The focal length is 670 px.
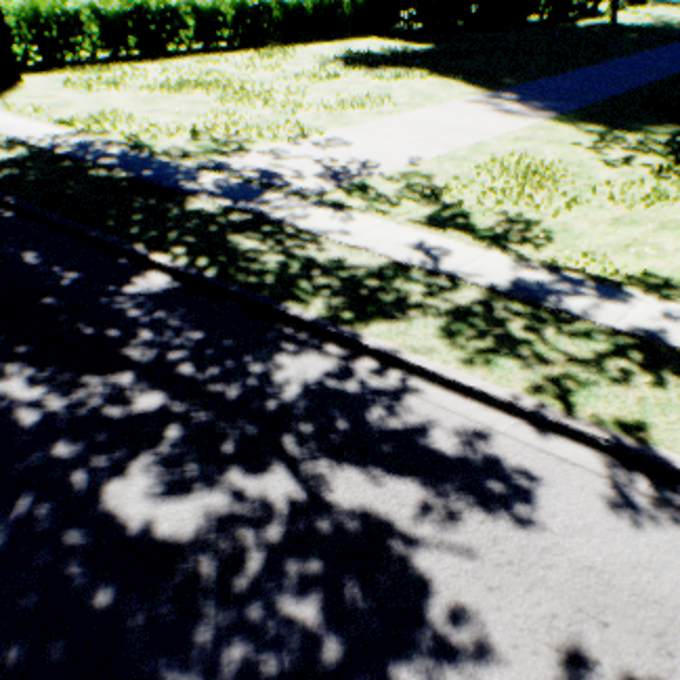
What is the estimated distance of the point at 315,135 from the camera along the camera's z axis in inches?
634

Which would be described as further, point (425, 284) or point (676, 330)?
point (425, 284)

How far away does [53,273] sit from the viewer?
9126mm

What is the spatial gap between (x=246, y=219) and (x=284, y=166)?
339 cm

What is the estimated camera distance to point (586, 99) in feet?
68.1

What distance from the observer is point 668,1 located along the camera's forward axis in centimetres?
6714

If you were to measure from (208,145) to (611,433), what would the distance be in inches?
460

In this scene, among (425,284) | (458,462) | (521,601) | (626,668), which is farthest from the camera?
(425,284)

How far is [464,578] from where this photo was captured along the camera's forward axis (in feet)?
14.4

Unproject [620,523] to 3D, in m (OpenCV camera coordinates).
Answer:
(2.16, 1.41, 4.84)

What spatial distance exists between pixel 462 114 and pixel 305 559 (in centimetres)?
1607

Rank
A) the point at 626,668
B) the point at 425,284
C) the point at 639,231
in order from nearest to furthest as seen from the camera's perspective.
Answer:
the point at 626,668
the point at 425,284
the point at 639,231

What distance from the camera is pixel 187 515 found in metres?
5.00

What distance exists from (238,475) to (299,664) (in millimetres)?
1911

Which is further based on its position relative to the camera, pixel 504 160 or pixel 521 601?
pixel 504 160

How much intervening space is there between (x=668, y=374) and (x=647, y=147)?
10.7 meters

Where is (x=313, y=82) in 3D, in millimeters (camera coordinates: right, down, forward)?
(-655, -7500, 22020)

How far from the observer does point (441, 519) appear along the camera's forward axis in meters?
4.92

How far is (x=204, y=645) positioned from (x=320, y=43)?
30771mm

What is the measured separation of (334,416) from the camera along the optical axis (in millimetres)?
6179

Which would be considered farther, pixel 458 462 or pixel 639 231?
pixel 639 231

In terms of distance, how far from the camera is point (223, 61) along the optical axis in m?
25.8

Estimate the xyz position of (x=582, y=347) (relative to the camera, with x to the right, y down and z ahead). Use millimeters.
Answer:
(2617, 105, 7105)
